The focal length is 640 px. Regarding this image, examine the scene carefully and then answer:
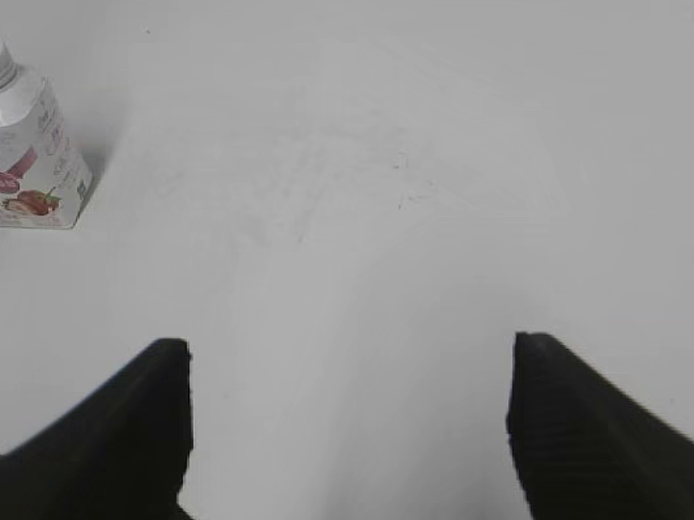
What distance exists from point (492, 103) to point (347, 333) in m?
0.244

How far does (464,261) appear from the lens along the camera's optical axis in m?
0.426

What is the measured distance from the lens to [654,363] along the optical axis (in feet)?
1.246

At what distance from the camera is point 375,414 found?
1.192 ft

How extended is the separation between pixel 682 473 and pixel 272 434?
0.993ft

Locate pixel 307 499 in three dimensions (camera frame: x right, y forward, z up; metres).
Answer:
(-0.020, 0.337, -0.124)

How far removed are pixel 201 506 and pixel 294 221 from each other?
0.194 meters

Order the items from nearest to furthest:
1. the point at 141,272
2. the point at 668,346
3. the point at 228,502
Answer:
the point at 228,502 < the point at 668,346 < the point at 141,272

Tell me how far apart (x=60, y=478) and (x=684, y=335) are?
39.6 centimetres

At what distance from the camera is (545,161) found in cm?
48.0

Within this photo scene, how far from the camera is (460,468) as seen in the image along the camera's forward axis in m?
0.345

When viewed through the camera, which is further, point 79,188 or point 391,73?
point 391,73

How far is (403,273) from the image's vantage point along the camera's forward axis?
421 millimetres

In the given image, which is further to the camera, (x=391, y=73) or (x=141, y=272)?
(x=391, y=73)

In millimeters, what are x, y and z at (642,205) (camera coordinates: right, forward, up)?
(210, 453, 39)

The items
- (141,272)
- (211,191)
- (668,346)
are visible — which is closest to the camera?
(668,346)

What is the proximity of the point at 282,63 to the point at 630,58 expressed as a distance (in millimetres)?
301

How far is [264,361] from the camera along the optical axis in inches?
15.12

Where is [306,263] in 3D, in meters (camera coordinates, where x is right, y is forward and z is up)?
(-0.027, 0.427, -0.002)

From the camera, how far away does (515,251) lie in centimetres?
43.1

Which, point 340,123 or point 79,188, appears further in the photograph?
point 340,123

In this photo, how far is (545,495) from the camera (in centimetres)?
10.5

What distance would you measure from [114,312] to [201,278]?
0.057m
